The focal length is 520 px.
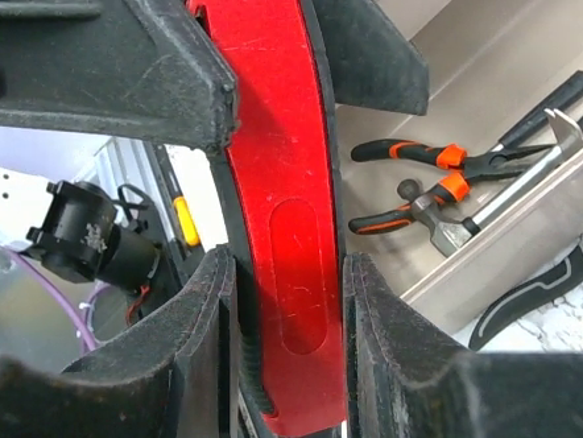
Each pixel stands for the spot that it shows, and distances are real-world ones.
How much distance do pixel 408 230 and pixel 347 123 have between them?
0.350 feet

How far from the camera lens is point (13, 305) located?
77.3cm

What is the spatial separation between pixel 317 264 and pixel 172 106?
60 mm

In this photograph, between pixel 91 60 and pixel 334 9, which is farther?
pixel 334 9

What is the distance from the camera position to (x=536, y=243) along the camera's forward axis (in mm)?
303

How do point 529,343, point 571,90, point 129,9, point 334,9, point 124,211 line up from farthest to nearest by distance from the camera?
point 124,211 → point 571,90 → point 529,343 → point 334,9 → point 129,9

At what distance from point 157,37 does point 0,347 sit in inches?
30.74

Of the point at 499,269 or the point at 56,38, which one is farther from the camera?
the point at 499,269

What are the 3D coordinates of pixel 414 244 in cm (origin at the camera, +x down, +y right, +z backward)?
(2.0, 9.8, -40.6)

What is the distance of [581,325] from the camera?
12.47 inches

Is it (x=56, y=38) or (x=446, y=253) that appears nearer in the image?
(x=56, y=38)

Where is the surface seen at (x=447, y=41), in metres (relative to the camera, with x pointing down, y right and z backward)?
(-0.151, 0.133, -0.425)

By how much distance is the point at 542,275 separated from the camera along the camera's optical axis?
1.095 ft

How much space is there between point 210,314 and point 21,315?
0.750 meters

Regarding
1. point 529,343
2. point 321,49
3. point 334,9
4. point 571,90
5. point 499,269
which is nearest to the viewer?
point 321,49

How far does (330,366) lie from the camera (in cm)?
14.6

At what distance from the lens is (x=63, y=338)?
65.4cm

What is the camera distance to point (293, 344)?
0.142 m

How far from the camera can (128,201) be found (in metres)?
0.699

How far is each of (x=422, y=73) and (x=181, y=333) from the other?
0.312 ft

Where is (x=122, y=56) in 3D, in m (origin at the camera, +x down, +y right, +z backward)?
(-0.032, -0.033, -0.101)

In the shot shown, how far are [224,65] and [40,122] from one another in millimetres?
48

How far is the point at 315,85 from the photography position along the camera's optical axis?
128 mm
